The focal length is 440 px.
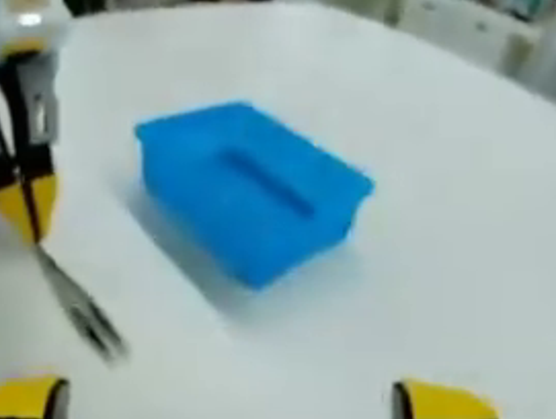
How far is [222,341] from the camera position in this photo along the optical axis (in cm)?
26.2

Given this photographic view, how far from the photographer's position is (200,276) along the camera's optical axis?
302 millimetres

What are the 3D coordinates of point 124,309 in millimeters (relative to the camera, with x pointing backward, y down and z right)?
(-264, 66, -98)

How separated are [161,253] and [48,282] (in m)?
0.085

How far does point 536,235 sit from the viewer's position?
0.424 metres

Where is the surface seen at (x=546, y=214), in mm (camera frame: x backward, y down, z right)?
(-466, 13, 335)

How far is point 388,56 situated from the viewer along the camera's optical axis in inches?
35.18

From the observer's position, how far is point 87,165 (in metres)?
0.379

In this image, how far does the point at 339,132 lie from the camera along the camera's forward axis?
0.528 meters

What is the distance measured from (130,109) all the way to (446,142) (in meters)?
0.420

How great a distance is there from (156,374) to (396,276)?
201 mm

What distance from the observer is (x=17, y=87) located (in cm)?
24.1

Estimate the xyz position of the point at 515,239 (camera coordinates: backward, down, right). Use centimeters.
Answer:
(-41.2, 3.6, 25.3)

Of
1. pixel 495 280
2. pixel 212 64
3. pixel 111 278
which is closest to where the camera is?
pixel 111 278

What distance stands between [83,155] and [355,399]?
326mm

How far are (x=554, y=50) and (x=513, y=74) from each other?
149.2 centimetres

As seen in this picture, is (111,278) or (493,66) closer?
(111,278)

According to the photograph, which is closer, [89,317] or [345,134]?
[89,317]

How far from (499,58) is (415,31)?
59.4 centimetres

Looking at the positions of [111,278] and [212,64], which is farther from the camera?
[212,64]

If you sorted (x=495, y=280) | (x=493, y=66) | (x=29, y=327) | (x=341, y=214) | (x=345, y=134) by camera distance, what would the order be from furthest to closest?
(x=493, y=66), (x=345, y=134), (x=495, y=280), (x=341, y=214), (x=29, y=327)

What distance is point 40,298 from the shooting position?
0.826 feet

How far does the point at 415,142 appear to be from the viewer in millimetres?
547
